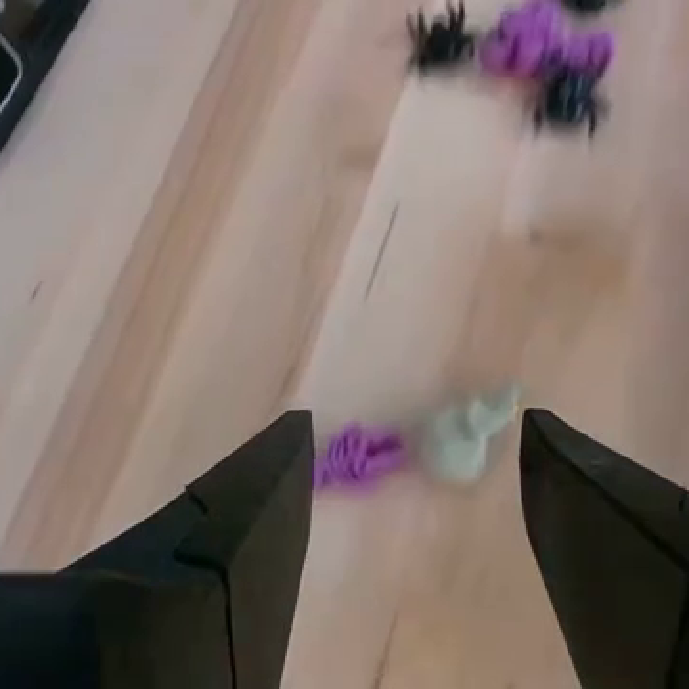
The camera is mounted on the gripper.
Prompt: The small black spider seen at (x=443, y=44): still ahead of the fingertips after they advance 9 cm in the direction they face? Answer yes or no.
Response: Yes.

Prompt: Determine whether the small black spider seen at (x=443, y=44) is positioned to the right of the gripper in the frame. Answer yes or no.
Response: Yes.

